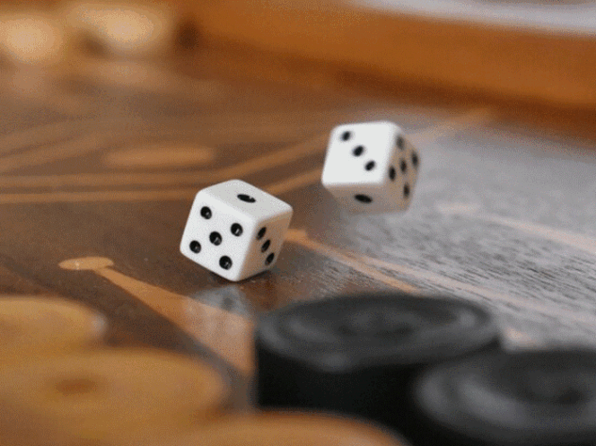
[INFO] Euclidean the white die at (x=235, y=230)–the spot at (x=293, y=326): 2.8 inches
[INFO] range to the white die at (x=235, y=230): 10.9 inches
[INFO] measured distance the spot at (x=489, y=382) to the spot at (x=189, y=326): 2.7 inches
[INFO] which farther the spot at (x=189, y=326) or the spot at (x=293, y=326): the spot at (x=189, y=326)
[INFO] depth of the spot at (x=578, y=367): 7.7 inches
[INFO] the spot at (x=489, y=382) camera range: 7.6 inches
